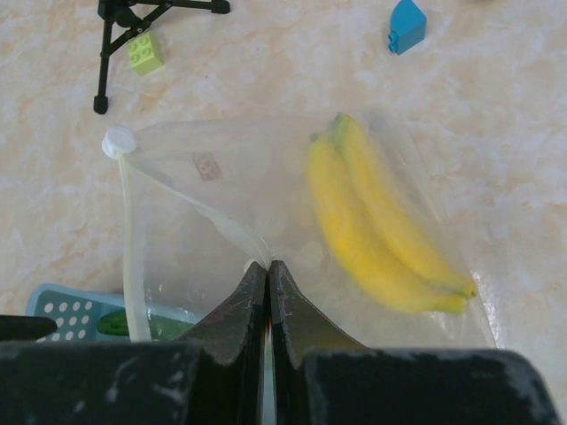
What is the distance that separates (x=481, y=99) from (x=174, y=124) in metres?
0.315

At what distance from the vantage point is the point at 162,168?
42.6 cm

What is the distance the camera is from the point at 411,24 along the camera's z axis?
349 mm

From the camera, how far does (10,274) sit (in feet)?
1.502

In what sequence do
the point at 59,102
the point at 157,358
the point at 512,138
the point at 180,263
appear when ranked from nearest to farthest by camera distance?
the point at 157,358, the point at 512,138, the point at 180,263, the point at 59,102

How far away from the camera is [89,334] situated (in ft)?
1.187

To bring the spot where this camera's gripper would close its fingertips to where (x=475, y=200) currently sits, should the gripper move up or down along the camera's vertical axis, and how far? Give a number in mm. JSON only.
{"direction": "up", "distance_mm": 32}

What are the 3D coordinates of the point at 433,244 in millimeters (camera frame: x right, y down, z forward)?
(129, 28, 330)

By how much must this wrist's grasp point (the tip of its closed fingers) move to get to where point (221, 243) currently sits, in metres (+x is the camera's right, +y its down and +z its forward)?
(-0.060, 0.011, 0.252)

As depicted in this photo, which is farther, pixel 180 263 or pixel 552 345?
pixel 180 263

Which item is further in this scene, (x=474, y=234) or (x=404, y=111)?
(x=404, y=111)

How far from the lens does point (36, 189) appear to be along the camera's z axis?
470 millimetres

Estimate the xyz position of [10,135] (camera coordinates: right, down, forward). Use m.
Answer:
(-0.363, -0.102, 0.499)

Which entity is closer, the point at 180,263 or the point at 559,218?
the point at 559,218

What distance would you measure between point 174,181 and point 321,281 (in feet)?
0.639

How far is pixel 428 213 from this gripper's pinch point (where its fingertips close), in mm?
237

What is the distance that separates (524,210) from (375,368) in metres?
0.353

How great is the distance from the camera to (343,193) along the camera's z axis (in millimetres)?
361

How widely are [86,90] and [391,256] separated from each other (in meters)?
0.419

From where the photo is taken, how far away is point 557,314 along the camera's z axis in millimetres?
305

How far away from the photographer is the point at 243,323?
0.281ft

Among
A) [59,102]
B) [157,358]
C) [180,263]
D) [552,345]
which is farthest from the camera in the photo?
[59,102]

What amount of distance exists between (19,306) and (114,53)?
1.080 feet

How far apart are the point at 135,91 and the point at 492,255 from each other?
0.421 m

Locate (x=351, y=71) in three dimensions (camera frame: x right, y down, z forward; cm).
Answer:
(6.9, -14.3, 38.9)

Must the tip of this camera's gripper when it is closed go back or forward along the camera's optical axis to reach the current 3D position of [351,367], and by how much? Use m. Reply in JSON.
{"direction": "back", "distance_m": 0.117}

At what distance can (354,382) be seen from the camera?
0.031 m
